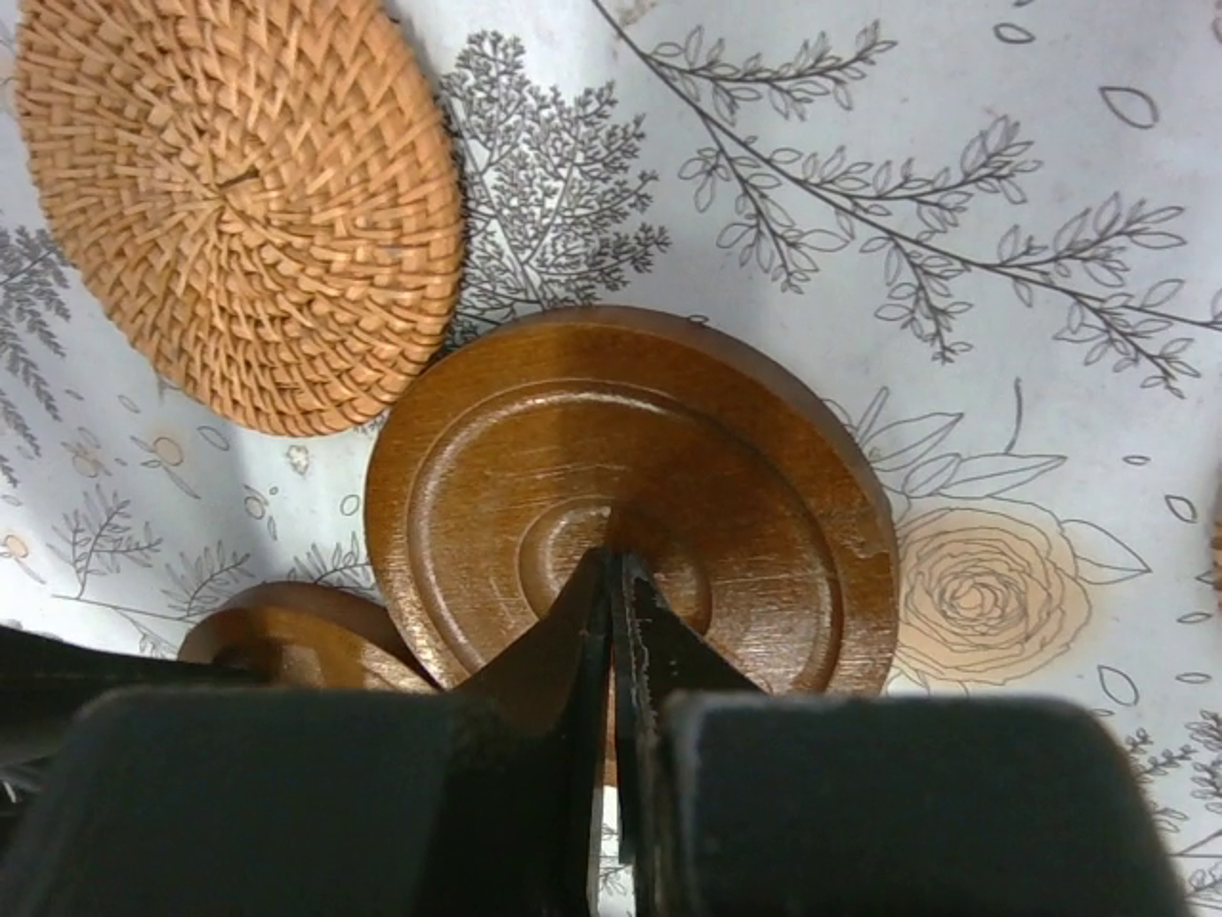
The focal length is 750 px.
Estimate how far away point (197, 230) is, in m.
0.14
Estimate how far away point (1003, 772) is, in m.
0.03
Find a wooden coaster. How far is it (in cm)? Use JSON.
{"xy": [621, 428], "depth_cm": 13.1}
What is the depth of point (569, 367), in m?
0.13
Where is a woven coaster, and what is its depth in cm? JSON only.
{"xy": [243, 170], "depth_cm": 13.6}
